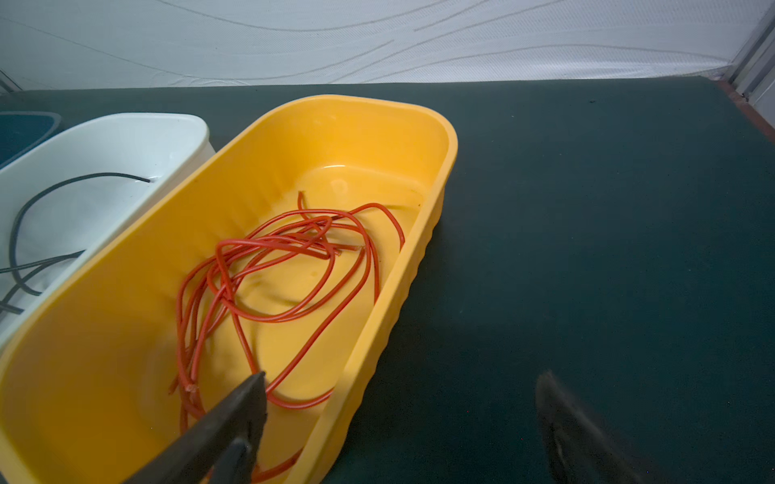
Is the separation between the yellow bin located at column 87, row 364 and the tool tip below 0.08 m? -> No
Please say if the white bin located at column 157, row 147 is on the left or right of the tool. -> left
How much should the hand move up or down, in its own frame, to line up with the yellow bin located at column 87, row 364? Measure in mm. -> down: 26
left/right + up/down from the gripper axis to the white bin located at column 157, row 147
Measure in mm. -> left: 234, then up: 39
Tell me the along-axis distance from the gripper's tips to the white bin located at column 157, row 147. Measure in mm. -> 211
